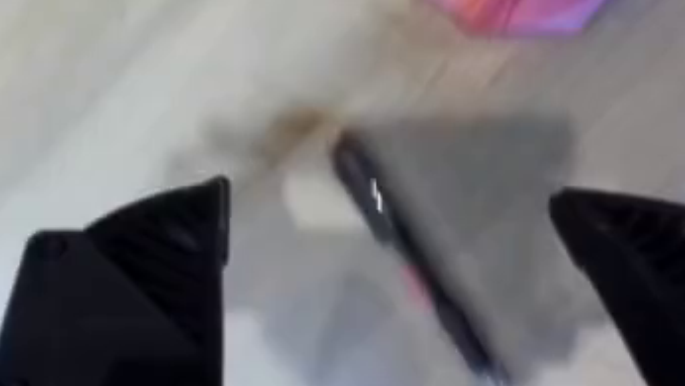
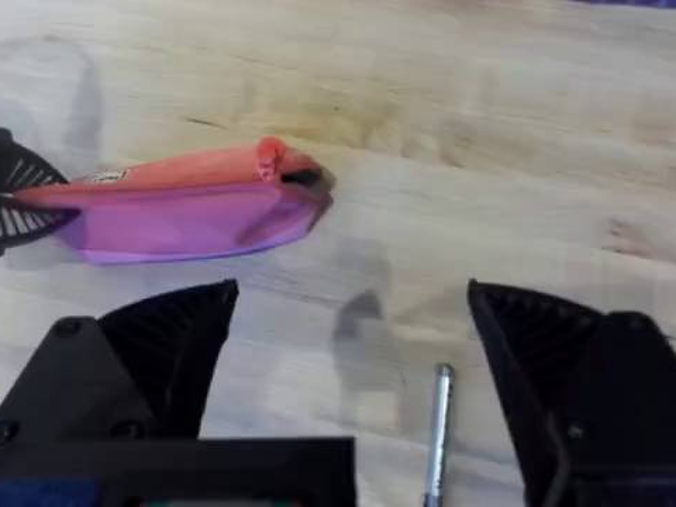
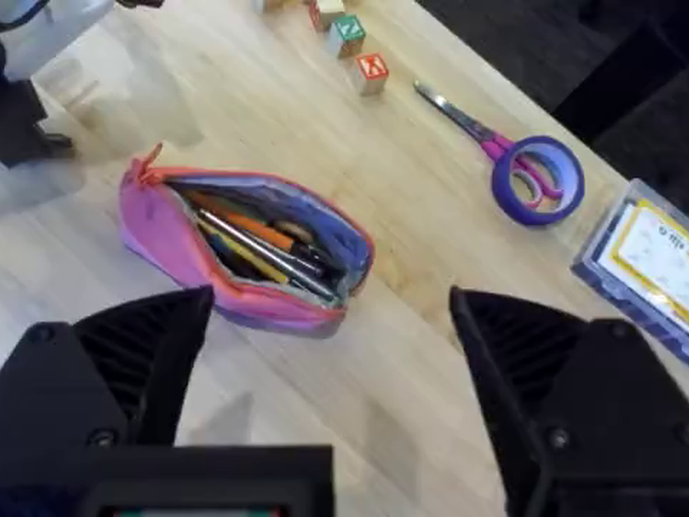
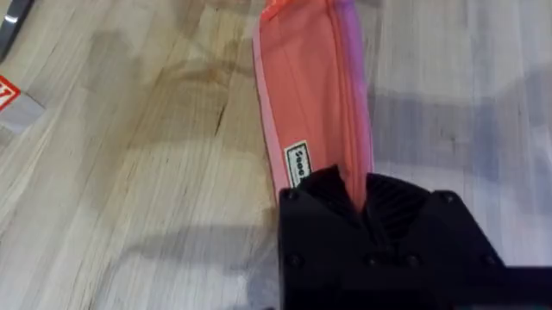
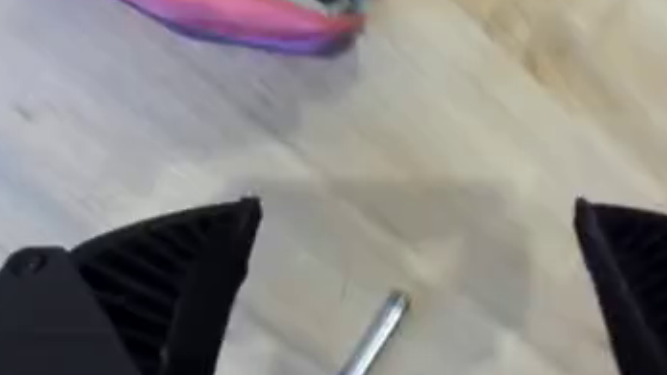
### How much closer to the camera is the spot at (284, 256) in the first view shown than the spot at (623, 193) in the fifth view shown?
3.5 inches

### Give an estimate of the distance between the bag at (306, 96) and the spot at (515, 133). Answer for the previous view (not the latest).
Approximately 8.6 inches

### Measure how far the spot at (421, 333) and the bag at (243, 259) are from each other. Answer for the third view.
Approximately 7.3 inches

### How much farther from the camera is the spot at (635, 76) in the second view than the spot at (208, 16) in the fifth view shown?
3.1 inches

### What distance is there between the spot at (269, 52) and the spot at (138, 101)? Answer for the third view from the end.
Approximately 6.0 inches

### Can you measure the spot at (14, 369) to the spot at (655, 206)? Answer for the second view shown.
Approximately 21.9 inches

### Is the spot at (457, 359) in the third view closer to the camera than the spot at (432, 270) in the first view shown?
No

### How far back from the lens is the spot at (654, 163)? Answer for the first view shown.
Approximately 14.0 inches

